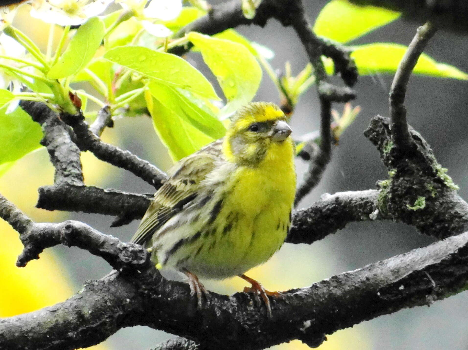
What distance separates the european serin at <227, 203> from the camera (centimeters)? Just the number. 35.4
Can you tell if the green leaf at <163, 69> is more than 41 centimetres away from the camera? No
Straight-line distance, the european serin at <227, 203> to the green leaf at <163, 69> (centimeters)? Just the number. 8.1
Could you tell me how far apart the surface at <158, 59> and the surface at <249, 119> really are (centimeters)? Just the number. 9.9
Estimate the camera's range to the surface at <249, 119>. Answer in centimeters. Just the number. 38.1
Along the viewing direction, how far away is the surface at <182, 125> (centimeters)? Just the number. 33.9
